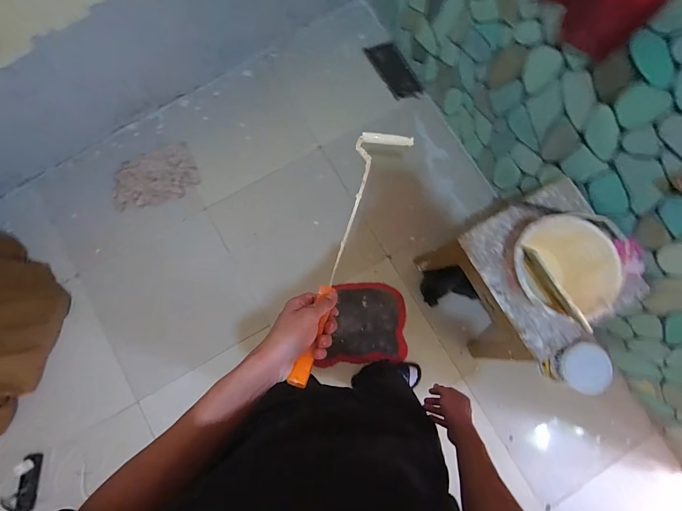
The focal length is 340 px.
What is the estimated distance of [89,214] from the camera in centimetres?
154.2

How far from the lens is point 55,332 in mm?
1427

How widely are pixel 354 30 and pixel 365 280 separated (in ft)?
3.86

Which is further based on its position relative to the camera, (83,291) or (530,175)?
(83,291)

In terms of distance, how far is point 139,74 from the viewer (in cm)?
144.6

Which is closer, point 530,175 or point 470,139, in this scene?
point 530,175

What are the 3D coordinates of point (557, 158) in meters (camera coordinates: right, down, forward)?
(0.741, -0.333, 1.172)

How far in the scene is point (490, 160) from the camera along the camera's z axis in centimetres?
149.9

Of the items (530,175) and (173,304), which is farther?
(173,304)

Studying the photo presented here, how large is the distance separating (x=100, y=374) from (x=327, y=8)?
1966mm

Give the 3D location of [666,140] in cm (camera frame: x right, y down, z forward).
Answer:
(80.7, -28.6, 84.8)

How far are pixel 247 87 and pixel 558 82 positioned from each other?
128.8 centimetres

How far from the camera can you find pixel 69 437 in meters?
1.43

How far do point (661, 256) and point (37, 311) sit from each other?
7.242ft

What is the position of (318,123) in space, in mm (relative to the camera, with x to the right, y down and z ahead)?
(-112, -652, 1686)

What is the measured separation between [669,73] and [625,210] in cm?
41.4

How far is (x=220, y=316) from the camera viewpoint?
1550mm

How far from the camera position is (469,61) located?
1.29m

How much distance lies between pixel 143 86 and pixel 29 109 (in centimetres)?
42.0

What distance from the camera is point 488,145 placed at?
4.791 feet

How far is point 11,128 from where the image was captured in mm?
1339
